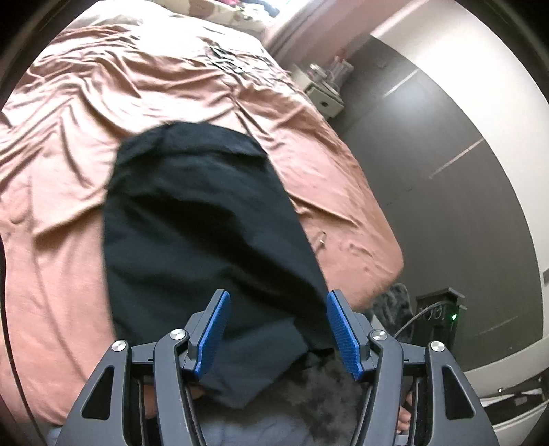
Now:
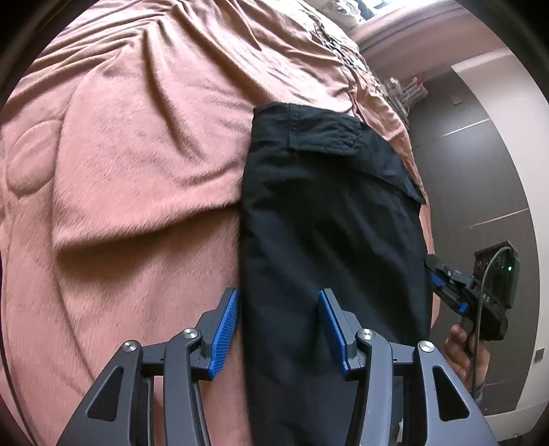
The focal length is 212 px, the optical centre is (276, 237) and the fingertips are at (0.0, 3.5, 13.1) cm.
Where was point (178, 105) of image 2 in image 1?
[80, 162]
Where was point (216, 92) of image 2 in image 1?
[102, 145]
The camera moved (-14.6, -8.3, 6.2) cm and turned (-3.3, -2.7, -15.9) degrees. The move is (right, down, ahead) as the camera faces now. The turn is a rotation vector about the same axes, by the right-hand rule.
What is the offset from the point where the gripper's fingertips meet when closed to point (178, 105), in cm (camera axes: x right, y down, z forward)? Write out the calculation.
In image 1: (80, 162)
Lens distortion: too large to triangulate
Estimated depth ≈ 11.8 cm
Right of the camera ≈ -7.0 cm
Down from the camera ≈ -9.4 cm
From the fingertips = (right, down, depth) - fingertips = (-7.0, -9.4, 11.8) - (0.0, 3.5, 13.1) = (-7.0, -12.9, -1.3) cm
Between the fingers? no
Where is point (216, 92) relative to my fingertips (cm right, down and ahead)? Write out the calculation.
In image 1: (102, 145)
Lens distortion: too large to triangulate
Estimated depth ≈ 14.9 cm
Right of the camera ≈ -5.3 cm
Down from the camera ≈ -12.7 cm
From the fingertips = (right, down, depth) - fingertips = (-5.3, -12.7, 14.9) - (0.0, 3.5, 13.1) = (-5.3, -16.2, 1.8) cm
Between the fingers? no
